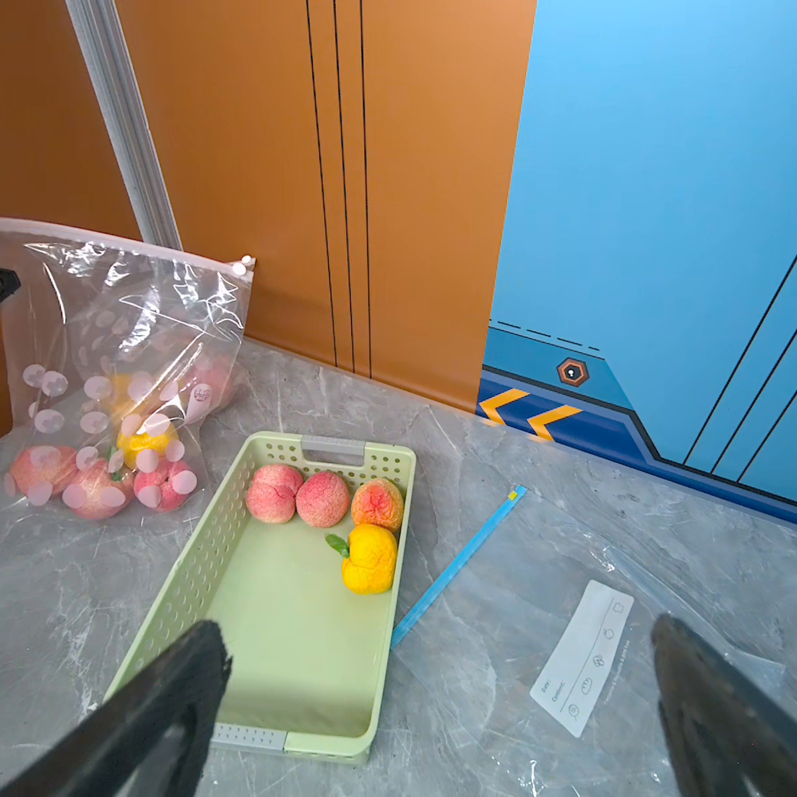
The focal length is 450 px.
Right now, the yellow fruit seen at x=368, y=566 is 40.0 centimeters from the gripper tips.
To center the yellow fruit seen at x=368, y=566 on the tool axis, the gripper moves 7.4 centimeters left and 27.6 centimeters down.
